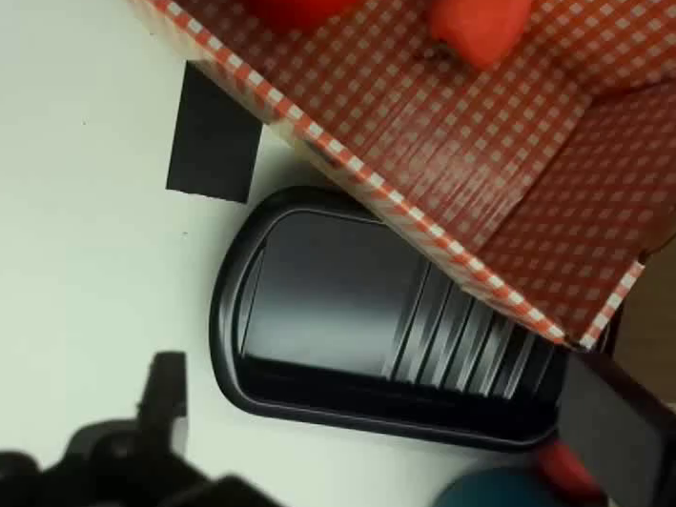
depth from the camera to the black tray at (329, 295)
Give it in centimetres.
45.0 centimetres
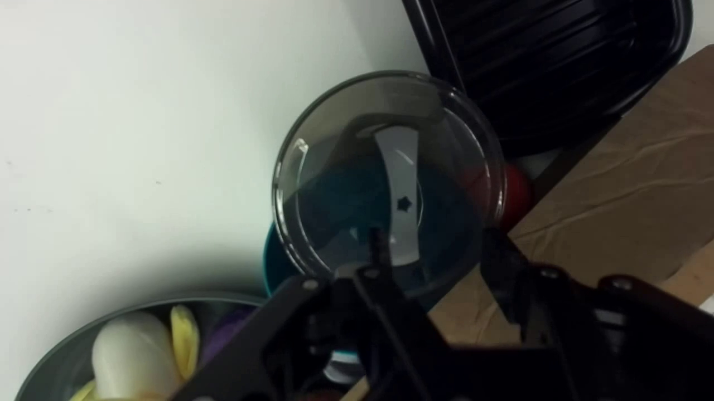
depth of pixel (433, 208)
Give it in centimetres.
19.3 centimetres
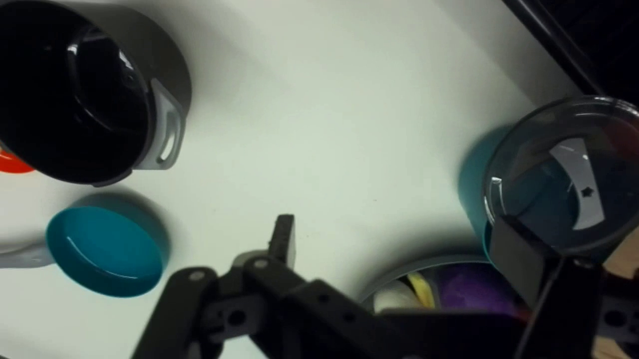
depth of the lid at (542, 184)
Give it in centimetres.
24.2 centimetres
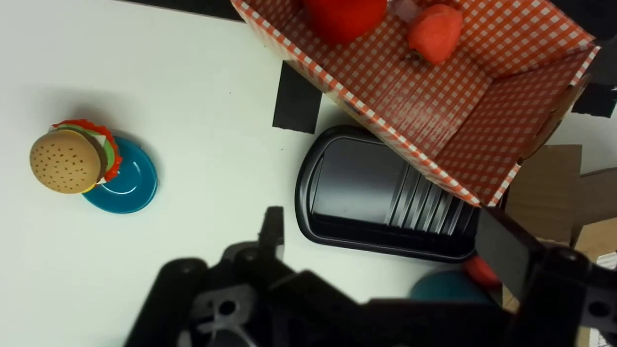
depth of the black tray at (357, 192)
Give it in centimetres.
45.0 centimetres
